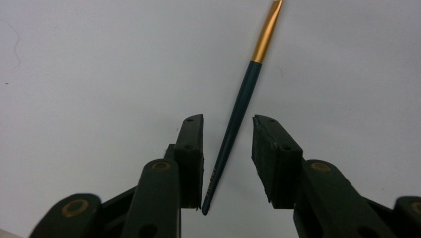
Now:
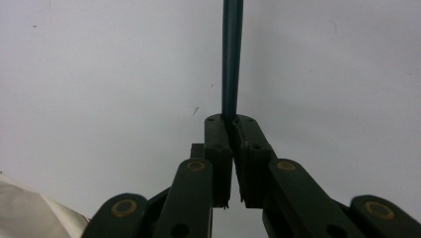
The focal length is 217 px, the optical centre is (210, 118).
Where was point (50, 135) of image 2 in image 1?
[33, 186]
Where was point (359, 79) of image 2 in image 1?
[312, 122]
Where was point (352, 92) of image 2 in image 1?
[307, 134]
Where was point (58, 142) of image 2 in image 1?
[41, 192]
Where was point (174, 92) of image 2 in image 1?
[146, 142]
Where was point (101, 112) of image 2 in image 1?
[81, 163]
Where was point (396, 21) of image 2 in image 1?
[336, 71]
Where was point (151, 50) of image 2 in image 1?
[122, 105]
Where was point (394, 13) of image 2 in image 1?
[334, 65]
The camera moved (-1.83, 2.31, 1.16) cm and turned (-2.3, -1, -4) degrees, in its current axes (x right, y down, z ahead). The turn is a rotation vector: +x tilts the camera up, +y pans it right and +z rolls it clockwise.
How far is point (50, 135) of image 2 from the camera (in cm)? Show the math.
In image 1: (33, 186)
Lens distortion: small
With the camera's turn undone = (33, 186) rotated by (2.3, 1, 4) degrees = (37, 164)
Disparity in y = 164 - 135 = 29 px
Pixels from centre = 164 - 118 = 46 px
Depth = (focal length × move down - pixels from centre × move ahead) / disparity = (217 × 2.31 - 46 × 1.16) / 29 = (501.27 - 53.36) / 29 = 447.91 / 29 = 15.4 cm
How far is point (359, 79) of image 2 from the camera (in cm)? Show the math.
In image 1: (312, 122)
Lens distortion: small
With the camera's turn undone = (312, 122) rotated by (2.3, 1, 4) degrees = (316, 121)
Disparity in x = 316 - 359 = -43 px
Pixels from centre = 316 - 210 = 106 px
Depth = (focal length × move right - pixels from centre × move ahead) / disparity = (217 × (-1.83) - 106 × 1.16) / (-43) = (-397.11 - 122.96) / (-43) = -520.07 / (-43) = 12.1 cm
